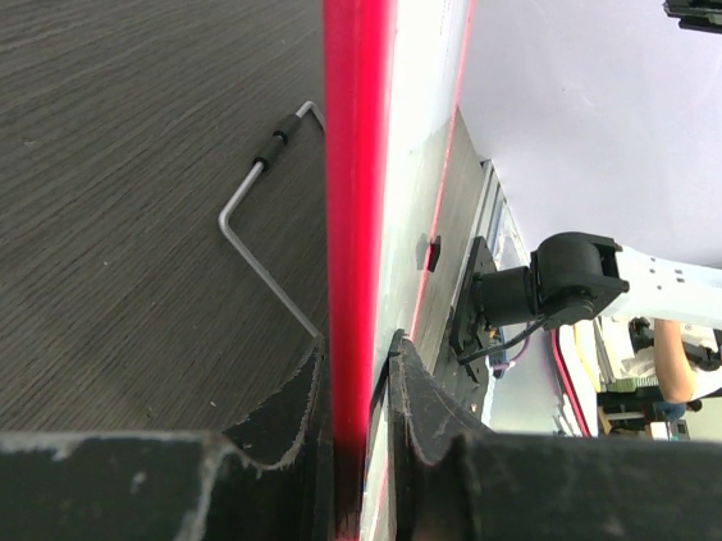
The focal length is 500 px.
Input: How far into the scene is point (138, 368), counting from the camera?
Output: Approximately 0.202 metres
Input: Report the depth value at point (173, 118).
Output: Approximately 0.248 metres
Input: Estimate how far from the lens point (227, 238) is.
Output: Approximately 0.262 metres
